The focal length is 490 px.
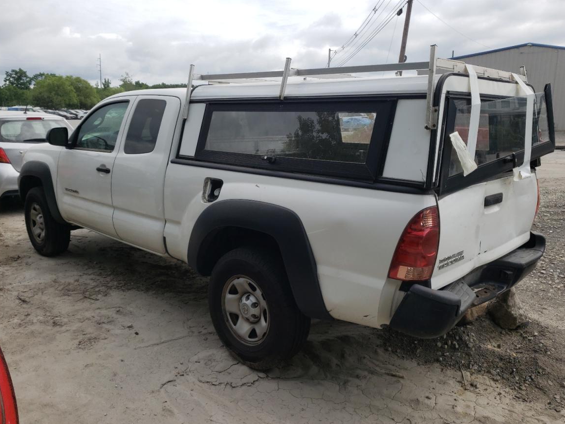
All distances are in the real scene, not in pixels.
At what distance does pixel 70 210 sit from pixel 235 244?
2.37 m

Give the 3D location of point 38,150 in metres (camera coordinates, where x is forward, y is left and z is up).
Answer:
(5.51, 2.78, 0.70)

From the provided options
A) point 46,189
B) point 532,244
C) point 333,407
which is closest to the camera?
point 333,407

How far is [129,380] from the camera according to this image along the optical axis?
3258 millimetres

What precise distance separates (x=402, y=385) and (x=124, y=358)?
6.47ft

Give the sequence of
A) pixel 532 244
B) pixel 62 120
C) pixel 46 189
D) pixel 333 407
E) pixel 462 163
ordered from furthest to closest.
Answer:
pixel 62 120 > pixel 46 189 > pixel 532 244 > pixel 333 407 > pixel 462 163

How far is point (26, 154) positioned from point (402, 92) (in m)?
4.74

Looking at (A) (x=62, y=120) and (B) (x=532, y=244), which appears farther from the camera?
(A) (x=62, y=120)

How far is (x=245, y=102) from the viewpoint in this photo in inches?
135

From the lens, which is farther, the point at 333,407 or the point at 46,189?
the point at 46,189

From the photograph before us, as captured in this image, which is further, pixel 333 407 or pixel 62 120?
pixel 62 120

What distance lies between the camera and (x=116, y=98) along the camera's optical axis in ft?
15.2

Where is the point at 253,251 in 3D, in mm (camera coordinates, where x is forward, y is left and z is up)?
(3213, 189, -258)

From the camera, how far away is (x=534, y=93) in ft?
11.9

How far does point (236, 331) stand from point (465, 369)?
1622mm

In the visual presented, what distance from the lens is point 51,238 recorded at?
5.52 m

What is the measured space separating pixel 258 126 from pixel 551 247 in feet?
13.7

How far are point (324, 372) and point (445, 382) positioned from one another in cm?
81

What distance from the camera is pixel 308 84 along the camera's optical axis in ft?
10.1

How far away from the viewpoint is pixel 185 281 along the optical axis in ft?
16.5

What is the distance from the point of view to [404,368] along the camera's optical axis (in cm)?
345

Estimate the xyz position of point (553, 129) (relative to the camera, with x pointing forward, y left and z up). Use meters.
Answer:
(3.75, -2.07, 0.63)

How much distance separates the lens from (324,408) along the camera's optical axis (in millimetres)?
3011
